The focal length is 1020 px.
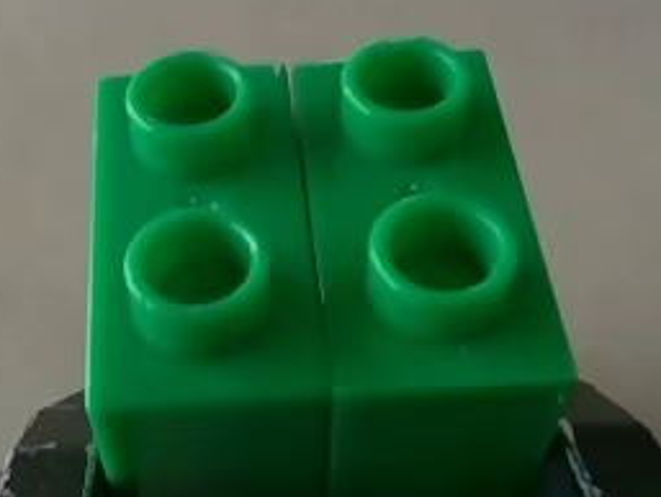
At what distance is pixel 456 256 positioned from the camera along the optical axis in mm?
76

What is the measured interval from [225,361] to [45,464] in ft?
0.052

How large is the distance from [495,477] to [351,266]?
0.062ft

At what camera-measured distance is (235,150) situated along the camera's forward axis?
0.081 meters

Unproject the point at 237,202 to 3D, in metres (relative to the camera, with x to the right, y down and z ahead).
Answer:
(-0.007, -0.003, 0.079)

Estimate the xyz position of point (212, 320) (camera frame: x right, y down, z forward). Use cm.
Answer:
(-0.8, 0.5, 6.9)

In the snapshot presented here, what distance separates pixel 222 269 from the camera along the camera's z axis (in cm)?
7.5

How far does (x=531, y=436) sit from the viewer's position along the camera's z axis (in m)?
0.072

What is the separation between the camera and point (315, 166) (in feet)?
0.266

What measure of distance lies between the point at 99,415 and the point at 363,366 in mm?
18

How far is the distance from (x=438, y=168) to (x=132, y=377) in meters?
0.029

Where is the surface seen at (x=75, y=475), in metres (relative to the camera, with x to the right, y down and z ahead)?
(-0.018, 0.016, 0.071)

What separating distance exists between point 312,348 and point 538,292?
0.017 meters

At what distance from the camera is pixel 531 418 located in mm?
71

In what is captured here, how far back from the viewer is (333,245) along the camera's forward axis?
76 mm

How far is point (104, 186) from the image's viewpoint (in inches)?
3.15

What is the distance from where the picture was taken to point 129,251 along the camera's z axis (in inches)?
2.81
